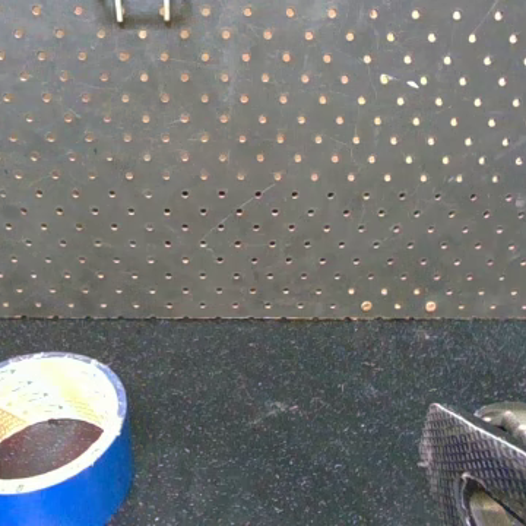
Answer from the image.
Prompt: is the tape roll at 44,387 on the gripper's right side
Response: No

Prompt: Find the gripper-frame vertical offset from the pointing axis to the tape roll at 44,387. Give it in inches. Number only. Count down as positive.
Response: 4.8

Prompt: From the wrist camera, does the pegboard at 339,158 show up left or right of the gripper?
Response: right

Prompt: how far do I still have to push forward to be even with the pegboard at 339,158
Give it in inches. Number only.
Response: 9.9

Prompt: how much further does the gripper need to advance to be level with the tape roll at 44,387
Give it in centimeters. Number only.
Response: 13.8

